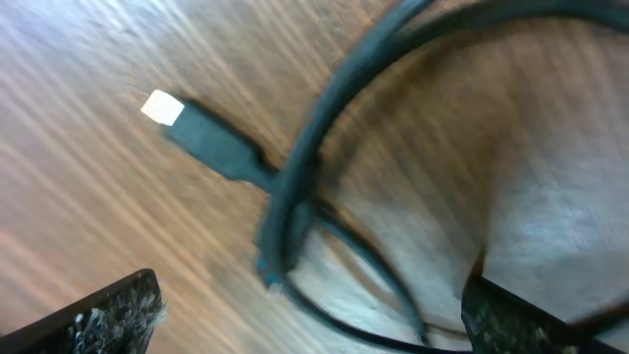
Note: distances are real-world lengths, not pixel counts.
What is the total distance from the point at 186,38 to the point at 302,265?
0.078 meters

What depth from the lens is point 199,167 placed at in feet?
0.327

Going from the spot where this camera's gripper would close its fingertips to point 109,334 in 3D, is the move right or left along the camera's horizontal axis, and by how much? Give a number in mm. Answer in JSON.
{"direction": "left", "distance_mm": 48}

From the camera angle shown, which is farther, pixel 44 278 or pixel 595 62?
pixel 44 278

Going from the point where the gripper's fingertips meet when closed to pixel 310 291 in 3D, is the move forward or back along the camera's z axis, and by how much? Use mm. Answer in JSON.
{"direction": "forward", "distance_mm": 21}

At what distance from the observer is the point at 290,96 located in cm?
8.2

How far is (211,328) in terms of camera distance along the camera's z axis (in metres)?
0.143

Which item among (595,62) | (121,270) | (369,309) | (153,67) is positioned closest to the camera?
(595,62)

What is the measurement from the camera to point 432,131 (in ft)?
0.256

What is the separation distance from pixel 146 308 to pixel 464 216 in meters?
0.092

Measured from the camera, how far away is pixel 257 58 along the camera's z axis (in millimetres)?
79

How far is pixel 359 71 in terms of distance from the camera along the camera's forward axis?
0.246 ft

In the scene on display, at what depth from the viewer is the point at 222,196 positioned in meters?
0.103

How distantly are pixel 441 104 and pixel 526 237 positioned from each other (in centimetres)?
4.5

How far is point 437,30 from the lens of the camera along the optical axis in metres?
0.067

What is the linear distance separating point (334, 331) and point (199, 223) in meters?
0.067

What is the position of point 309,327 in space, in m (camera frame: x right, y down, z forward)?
(-0.002, 0.060, 0.127)

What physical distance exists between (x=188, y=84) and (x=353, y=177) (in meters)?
0.052

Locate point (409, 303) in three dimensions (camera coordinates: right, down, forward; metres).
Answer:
(0.032, 0.042, 0.107)

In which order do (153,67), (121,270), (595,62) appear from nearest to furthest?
1. (595,62)
2. (153,67)
3. (121,270)

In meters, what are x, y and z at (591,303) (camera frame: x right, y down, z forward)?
(0.081, 0.037, 0.092)

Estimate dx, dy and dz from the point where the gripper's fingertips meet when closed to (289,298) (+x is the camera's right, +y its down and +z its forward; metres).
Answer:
(-0.009, 0.012, 0.026)

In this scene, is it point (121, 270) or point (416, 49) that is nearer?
point (416, 49)

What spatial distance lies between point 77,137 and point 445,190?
11.7 centimetres

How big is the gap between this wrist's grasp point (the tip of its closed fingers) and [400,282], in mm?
30

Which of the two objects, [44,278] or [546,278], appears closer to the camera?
[546,278]

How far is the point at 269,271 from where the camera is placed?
0.116m
